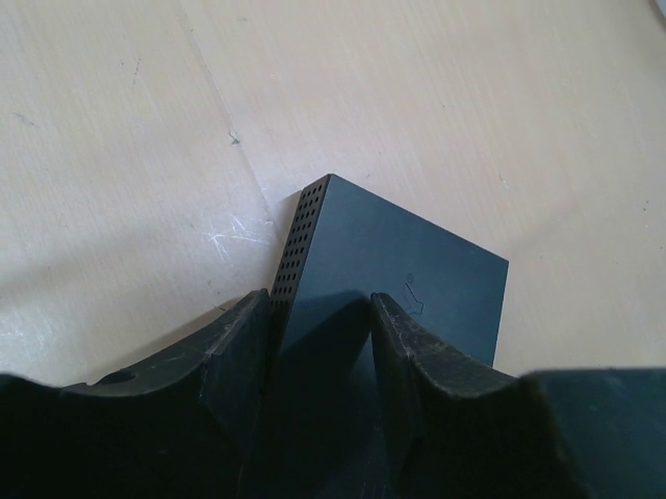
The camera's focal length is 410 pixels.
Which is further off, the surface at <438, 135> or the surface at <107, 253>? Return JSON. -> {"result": "surface at <438, 135>"}
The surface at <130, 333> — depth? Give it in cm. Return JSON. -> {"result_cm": 13.2}
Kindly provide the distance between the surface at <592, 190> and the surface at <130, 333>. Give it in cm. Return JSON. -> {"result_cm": 28.3}
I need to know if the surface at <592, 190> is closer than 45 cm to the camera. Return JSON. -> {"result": true}
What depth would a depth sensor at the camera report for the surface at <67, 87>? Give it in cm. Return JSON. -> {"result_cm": 13.0}
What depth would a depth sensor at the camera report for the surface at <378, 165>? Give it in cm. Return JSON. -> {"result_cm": 18.6}
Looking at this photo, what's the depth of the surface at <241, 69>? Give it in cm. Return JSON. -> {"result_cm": 15.9}
